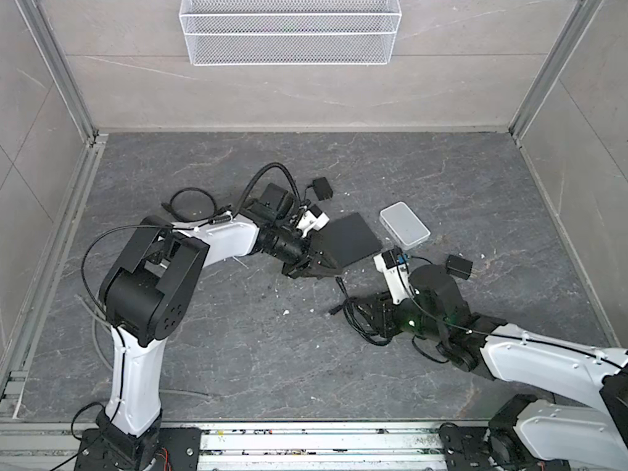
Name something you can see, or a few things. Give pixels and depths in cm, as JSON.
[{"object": "white rectangular box", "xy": [408, 229], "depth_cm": 101.1}, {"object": "black power adapter with cord", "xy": [322, 188], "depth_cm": 109.8}, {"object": "small black coiled cable", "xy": [168, 206], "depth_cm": 106.2}, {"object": "white wire mesh basket", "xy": [357, 28], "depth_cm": 90.9}]
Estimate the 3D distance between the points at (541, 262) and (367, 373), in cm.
47.2
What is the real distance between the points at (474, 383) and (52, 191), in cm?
100.2
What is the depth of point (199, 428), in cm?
78.0
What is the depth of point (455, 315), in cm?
68.5
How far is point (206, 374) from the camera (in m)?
0.833
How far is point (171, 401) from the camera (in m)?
0.807
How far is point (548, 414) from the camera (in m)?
0.604
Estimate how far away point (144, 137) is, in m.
1.223
